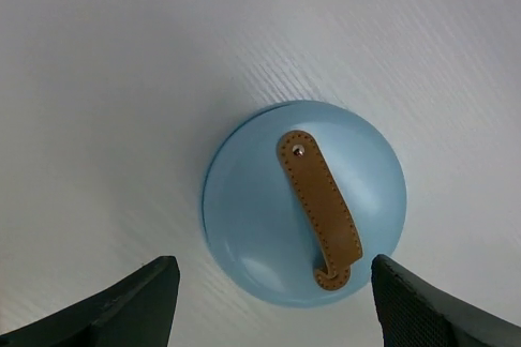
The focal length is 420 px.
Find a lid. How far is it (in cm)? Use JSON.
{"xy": [254, 211], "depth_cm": 20.0}
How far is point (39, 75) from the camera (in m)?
0.186
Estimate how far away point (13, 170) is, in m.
0.192
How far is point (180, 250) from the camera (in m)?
0.215
